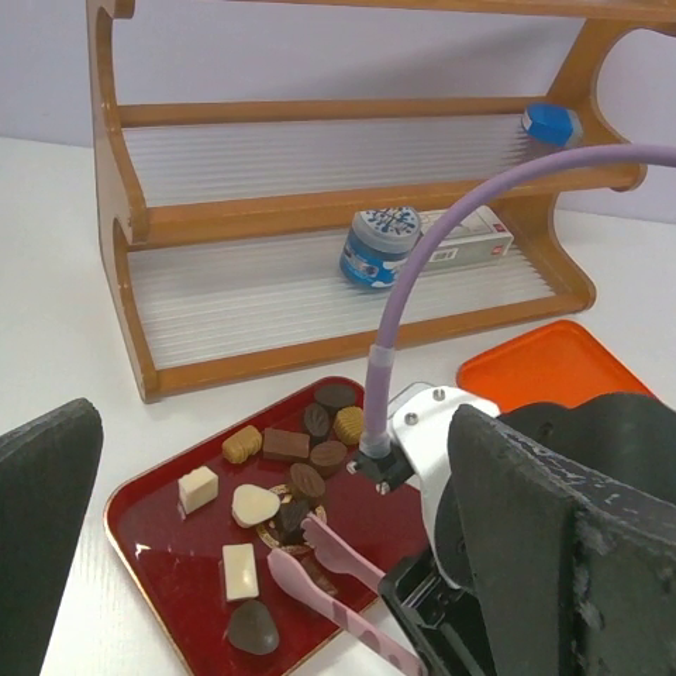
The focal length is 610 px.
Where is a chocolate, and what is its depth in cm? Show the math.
Location: (283, 444)
Opposite edges: (262, 442), (308, 449)
Span in pixels = sqrt((308 - 262)^2 + (449 - 442)^2) = 47 px
Actual span ≈ 3.6 cm
Distance = focal length * actual span / span in pixels = 610 * 3.6 / 47 = 46.7 cm
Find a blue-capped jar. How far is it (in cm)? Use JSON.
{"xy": [383, 233], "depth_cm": 56.6}
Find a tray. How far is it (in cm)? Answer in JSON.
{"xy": [554, 366], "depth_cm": 61.6}
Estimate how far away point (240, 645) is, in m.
0.375
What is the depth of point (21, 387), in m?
0.483
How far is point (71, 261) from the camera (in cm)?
57.8
